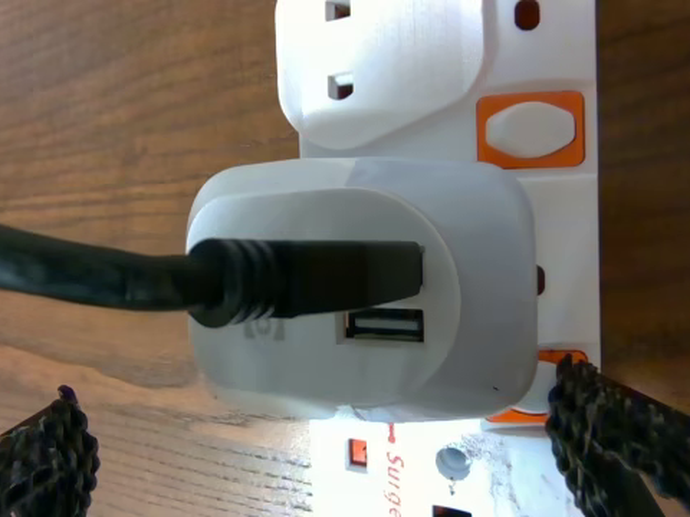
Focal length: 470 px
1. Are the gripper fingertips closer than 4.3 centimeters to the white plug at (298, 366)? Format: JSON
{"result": true}
